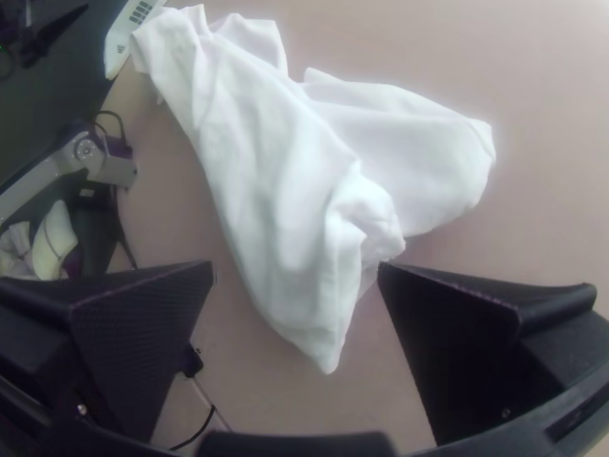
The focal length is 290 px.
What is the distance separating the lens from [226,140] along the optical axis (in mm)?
236

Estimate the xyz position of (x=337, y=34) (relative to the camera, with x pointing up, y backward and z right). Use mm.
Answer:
(199, -251, 36)

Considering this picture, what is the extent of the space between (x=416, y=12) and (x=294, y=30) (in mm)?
141

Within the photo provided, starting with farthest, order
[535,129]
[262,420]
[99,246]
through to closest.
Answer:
[99,246], [262,420], [535,129]

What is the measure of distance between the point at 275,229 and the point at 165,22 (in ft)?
1.083

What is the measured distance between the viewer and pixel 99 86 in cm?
57.2

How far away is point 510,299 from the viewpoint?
0.166ft

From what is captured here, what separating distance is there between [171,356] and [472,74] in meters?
0.276

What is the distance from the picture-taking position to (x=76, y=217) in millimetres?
1682

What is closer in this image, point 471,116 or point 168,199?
point 471,116

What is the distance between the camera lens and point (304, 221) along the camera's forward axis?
0.622 ft

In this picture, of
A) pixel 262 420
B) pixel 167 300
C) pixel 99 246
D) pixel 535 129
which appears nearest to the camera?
pixel 167 300

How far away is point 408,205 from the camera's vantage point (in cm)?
18.1

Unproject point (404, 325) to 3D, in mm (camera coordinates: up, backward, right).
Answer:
(-35, -94, 35)

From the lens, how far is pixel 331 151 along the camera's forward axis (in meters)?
0.196

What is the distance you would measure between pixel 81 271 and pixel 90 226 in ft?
1.140

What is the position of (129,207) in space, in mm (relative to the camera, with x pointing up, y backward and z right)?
(28, -434, -299)

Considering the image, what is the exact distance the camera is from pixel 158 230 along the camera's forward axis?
388 millimetres

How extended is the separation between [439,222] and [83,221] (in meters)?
2.307

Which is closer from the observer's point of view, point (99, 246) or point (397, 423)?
point (397, 423)

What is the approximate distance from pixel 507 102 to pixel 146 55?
16.40 inches

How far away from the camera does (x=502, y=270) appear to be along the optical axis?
0.623 ft

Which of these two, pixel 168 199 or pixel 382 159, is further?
pixel 168 199
